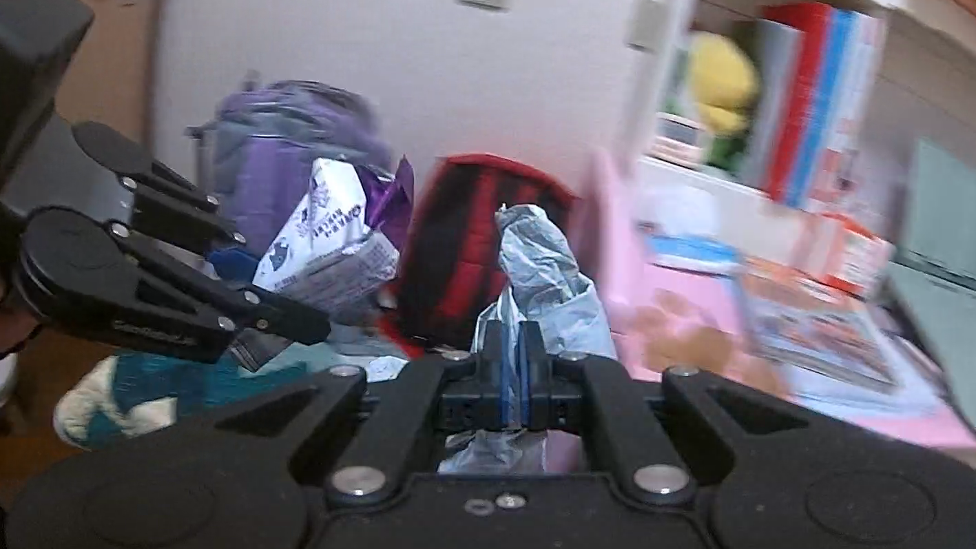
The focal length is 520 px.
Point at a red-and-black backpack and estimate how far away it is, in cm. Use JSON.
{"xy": [448, 280], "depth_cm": 86.0}
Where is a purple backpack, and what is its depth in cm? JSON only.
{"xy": [264, 140], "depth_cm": 70.6}
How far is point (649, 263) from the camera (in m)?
0.59
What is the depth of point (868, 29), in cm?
53.9
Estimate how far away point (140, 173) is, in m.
0.18
